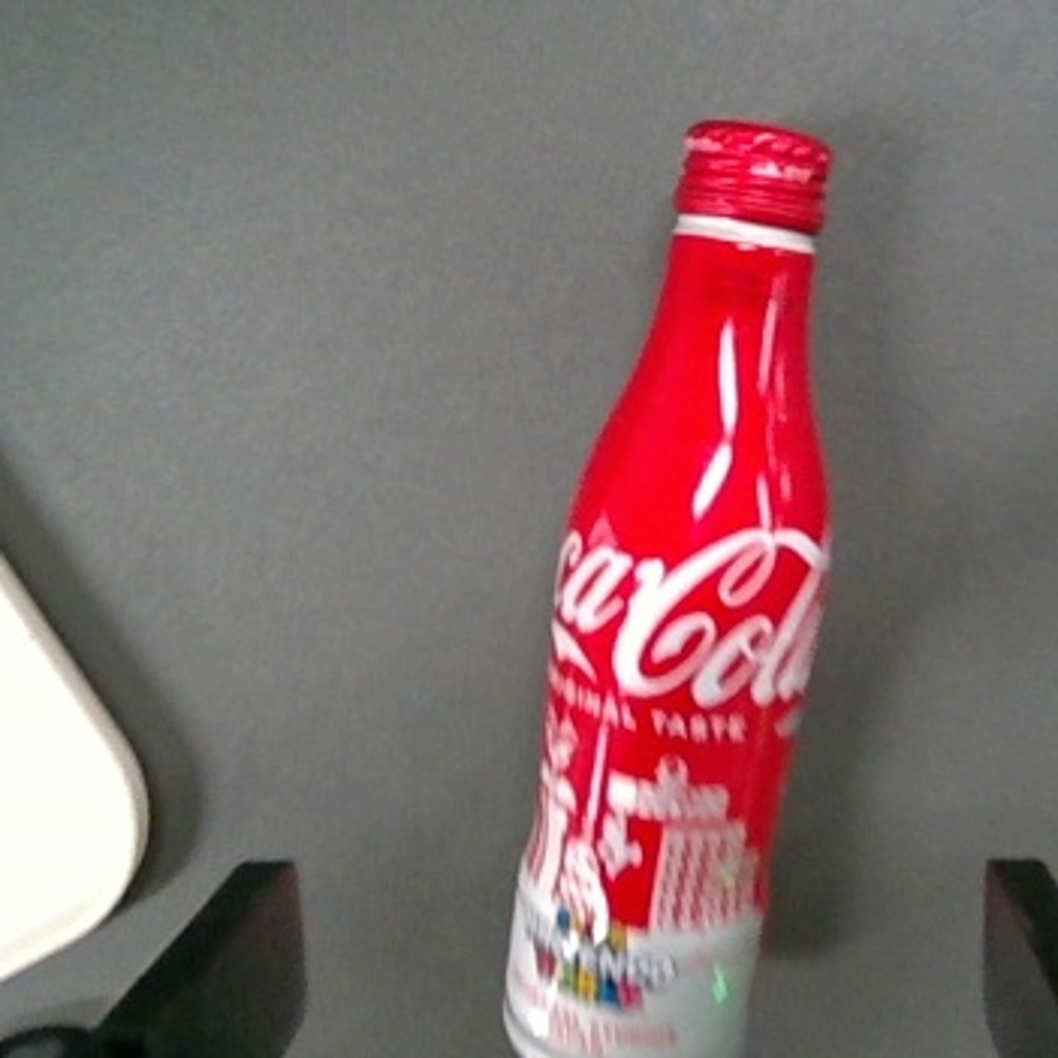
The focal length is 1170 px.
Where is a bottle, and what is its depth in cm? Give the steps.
Position in the image: (694, 556)
Endpoints: (556, 595), (819, 628)
Span in pixels = √((819 − 556)² + (628 − 595)²) = 265 px
Real span ≈ 4.9 cm
Distance = focal length × real span ÷ span in pixels = 1170 × 4.9 ÷ 265 = 21.6 cm
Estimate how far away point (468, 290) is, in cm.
25.1
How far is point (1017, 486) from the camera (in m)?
0.25
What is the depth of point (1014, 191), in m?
0.24
